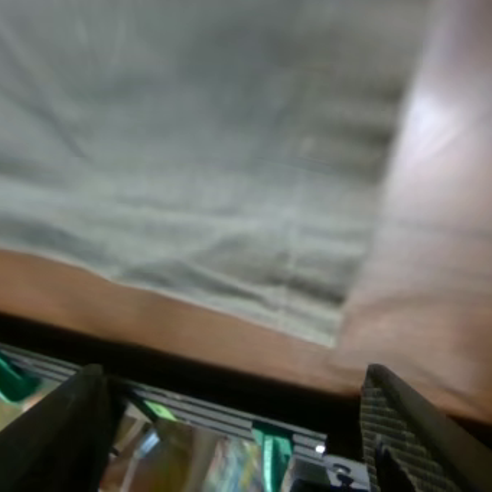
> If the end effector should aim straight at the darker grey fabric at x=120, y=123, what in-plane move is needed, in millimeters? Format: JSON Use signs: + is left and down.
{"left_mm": 35, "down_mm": -41}
